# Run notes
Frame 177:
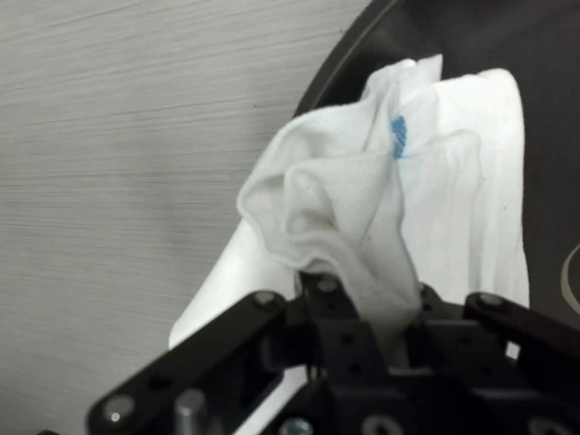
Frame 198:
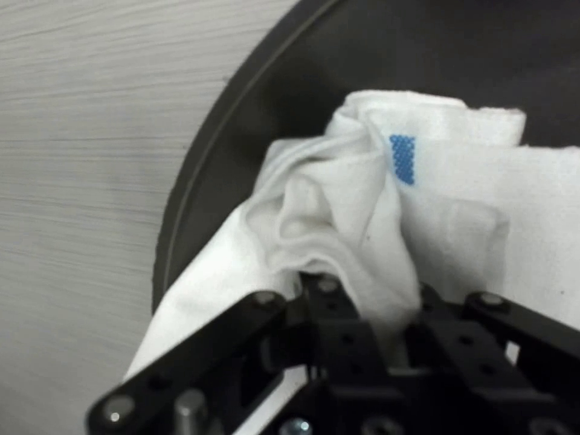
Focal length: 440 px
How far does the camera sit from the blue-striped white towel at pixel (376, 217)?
About 5.5 inches.
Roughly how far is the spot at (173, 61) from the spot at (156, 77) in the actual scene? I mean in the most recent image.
Close to 0.5 inches.
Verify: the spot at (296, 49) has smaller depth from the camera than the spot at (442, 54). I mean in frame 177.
nope
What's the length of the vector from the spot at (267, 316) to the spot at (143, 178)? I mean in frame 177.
Roughly 8.7 inches in a straight line.
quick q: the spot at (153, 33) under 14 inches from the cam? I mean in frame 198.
yep
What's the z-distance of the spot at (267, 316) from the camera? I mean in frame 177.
Maybe 4.4 inches.
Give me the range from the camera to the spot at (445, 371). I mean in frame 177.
Estimated at 3.8 inches.
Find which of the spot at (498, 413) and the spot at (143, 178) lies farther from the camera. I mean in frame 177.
The spot at (143, 178).
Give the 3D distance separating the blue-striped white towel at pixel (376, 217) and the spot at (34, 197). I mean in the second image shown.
It's about 10.1 inches.
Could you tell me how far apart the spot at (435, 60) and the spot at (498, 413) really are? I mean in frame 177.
Best guess: 6.2 inches.
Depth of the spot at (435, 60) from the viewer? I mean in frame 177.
Around 7.7 inches.
